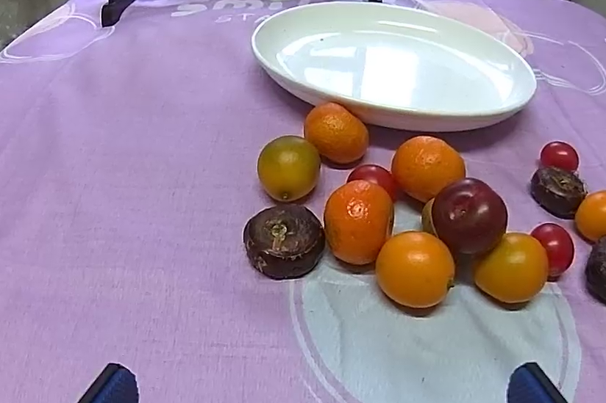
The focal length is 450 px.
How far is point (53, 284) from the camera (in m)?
0.220
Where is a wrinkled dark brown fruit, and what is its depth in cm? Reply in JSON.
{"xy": [284, 238], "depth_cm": 23.0}
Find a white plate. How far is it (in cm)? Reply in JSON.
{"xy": [411, 70], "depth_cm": 39.6}
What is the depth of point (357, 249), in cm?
22.5
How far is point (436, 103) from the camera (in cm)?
35.6
